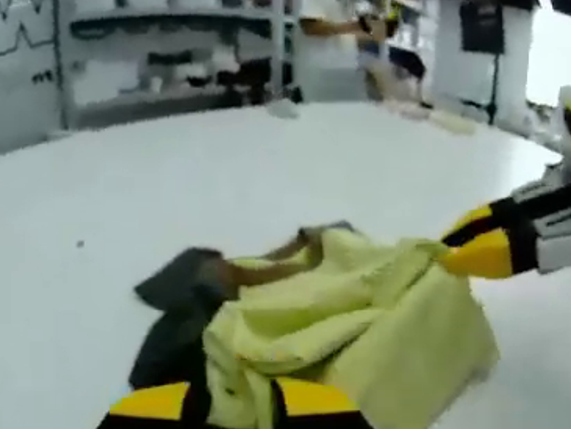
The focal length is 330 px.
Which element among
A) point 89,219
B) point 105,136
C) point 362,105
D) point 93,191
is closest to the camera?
point 89,219

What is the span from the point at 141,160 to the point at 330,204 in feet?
1.14

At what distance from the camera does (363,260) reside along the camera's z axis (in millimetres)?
253

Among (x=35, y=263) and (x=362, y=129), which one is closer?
(x=35, y=263)

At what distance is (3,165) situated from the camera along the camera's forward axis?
0.58m

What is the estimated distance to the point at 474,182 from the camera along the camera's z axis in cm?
50.5

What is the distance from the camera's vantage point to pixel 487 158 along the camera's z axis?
639mm

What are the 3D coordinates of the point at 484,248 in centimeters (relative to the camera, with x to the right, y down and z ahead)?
(12.2, 1.8, 17.5)

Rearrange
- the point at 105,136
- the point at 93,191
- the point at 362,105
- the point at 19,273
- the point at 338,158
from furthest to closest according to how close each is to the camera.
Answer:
the point at 362,105 → the point at 105,136 → the point at 338,158 → the point at 93,191 → the point at 19,273

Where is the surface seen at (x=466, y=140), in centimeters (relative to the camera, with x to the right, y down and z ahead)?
(48.0, -19.5, 76.0)

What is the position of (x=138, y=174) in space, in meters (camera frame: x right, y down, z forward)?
(-0.228, -0.065, 0.481)

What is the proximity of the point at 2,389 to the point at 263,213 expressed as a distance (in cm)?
31.3

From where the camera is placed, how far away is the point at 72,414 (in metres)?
0.14

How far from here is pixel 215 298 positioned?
0.22 meters

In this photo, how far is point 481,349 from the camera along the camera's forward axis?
182mm

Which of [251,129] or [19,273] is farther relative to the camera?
[251,129]

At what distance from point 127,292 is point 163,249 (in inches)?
2.57

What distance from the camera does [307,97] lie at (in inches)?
47.60

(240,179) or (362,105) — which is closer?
(240,179)

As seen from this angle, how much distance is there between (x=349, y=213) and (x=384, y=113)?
69.2cm

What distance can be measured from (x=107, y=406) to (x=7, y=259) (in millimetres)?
244

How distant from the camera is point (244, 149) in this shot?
1.935ft

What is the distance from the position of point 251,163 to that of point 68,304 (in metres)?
0.36
